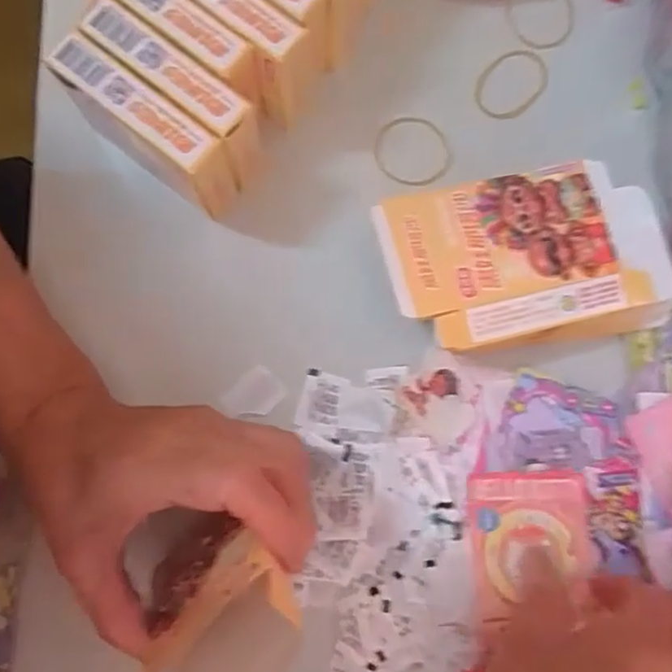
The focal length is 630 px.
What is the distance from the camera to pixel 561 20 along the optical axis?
1.244 ft

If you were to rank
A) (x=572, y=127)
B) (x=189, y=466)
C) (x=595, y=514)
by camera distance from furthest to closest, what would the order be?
(x=572, y=127) → (x=595, y=514) → (x=189, y=466)

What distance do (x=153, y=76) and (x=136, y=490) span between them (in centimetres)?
18.6

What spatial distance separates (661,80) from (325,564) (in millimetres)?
324

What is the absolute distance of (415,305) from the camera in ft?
1.010

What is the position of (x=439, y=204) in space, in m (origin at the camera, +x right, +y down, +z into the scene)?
(0.053, -0.067, 0.322)

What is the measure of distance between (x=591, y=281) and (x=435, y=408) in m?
0.102

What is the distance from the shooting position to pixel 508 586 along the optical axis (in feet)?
1.027

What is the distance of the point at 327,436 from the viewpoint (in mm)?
328

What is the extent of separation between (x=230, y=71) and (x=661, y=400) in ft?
0.913

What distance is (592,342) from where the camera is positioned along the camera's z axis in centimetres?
34.7

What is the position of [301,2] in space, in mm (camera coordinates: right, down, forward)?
(-16, -158, 302)

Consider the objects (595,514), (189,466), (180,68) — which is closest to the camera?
(189,466)

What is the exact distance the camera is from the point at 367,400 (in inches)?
13.09

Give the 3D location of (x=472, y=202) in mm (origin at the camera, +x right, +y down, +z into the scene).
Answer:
(70, -68, 324)

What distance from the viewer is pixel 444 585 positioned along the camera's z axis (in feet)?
1.020

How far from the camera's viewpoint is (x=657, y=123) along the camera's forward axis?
1.176 ft

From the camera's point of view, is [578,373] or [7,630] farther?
[578,373]

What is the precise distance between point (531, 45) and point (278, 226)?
0.187 m

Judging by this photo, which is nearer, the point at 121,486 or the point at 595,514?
the point at 121,486

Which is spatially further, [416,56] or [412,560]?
[416,56]

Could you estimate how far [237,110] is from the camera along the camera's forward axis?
11.42 inches

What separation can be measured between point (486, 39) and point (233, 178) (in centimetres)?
17.3
